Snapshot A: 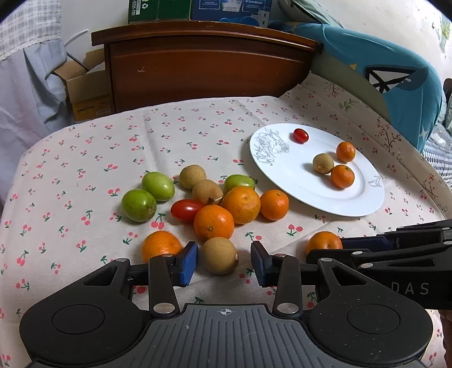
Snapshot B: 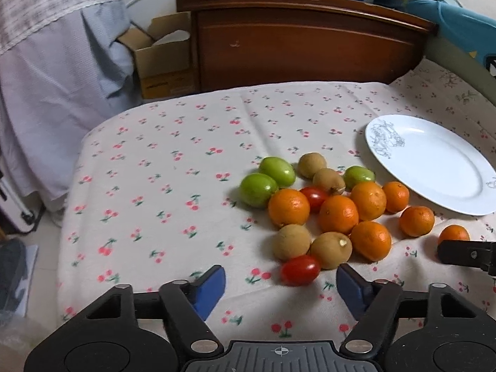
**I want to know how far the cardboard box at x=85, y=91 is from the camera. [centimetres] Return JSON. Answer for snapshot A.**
{"value_cm": 40.2}

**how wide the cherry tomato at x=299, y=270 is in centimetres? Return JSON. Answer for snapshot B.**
{"value_cm": 2.8}

